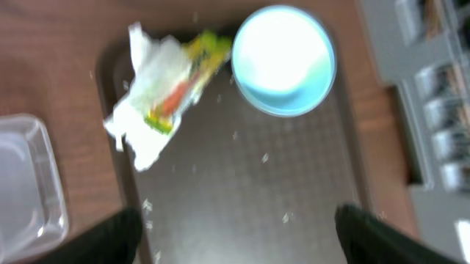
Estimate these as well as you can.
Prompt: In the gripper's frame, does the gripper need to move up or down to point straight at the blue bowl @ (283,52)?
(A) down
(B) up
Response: B

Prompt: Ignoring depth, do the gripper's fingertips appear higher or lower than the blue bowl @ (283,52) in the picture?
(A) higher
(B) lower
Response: B

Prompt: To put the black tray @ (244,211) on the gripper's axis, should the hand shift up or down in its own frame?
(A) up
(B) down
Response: B

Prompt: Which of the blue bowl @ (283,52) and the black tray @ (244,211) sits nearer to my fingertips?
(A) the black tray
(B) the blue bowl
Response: A

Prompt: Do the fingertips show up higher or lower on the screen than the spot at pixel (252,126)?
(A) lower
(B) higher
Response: A

